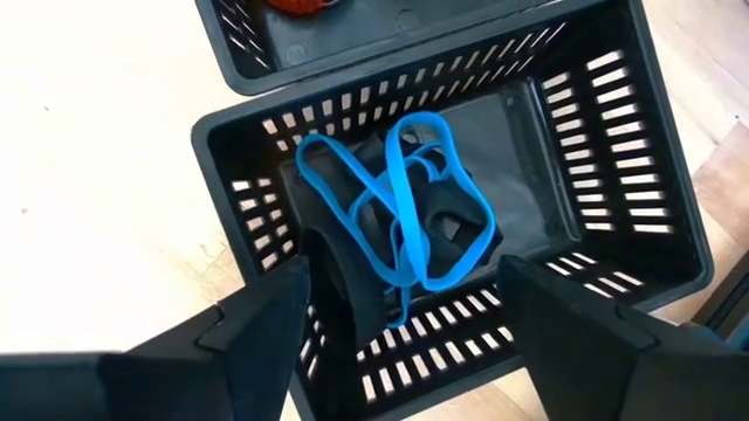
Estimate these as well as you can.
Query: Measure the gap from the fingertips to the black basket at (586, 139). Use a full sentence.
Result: The Euclidean distance from the gripper fingertips to the black basket at (586, 139) is 109 mm.
